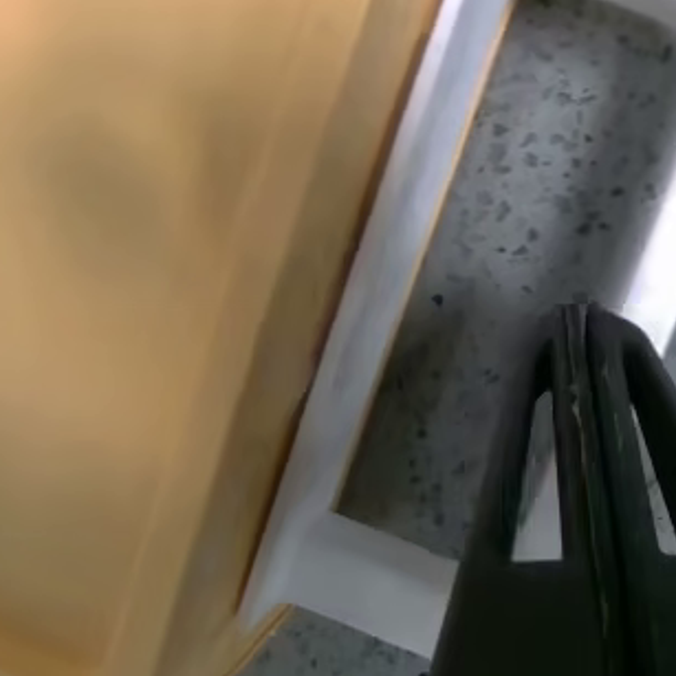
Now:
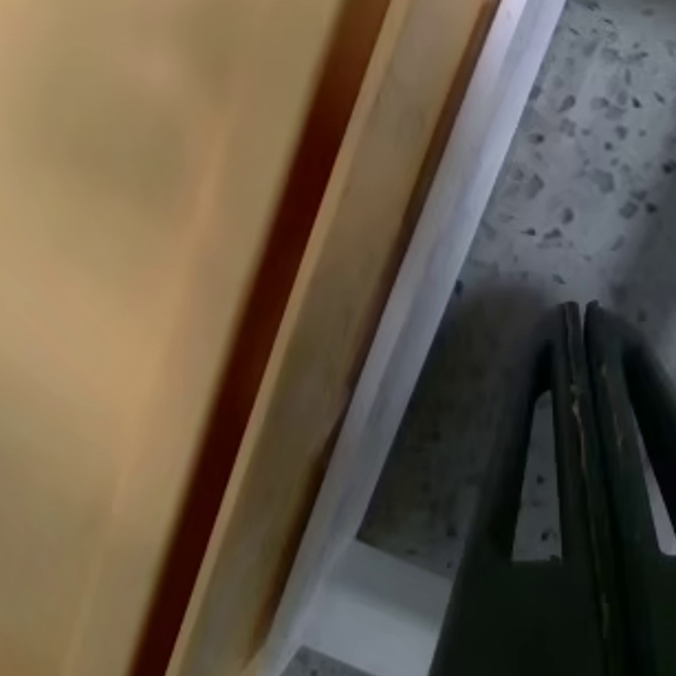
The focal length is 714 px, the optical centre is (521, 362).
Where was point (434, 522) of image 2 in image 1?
[423, 512]
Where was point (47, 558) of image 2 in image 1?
[105, 515]
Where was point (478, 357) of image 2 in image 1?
[459, 361]
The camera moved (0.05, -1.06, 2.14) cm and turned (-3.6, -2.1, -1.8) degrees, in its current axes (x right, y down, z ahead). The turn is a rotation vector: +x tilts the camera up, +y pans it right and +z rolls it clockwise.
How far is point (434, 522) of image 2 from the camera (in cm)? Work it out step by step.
In image 1: (423, 512)
Lens distortion: small
With the camera's turn undone = (423, 512) rotated by (3.6, 2.1, 1.8) degrees = (447, 462)
Disparity in y = 462 - 522 = -60 px
Pixels from centre = 462 - 362 = 100 px
Depth = (focal length * move down - pixels from centre * move ahead) / disparity = (714 * (-1.06) - 100 * 2.14) / (-60) = (-756.84 - 214) / (-60) = -970.84 / (-60) = 16.2 cm
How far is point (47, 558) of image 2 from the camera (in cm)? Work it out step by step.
In image 1: (105, 515)
Lens distortion: small
With the camera's turn undone = (105, 515) rotated by (3.6, 2.1, 1.8) degrees = (140, 454)
Disparity in y = 454 - 558 = -104 px
Pixels from centre = 454 - 362 = 92 px
Depth = (focal length * move down - pixels from centre * move ahead) / disparity = (714 * (-1.06) - 92 * 2.14) / (-104) = (-756.84 - 196.88) / (-104) = -953.72 / (-104) = 9.2 cm
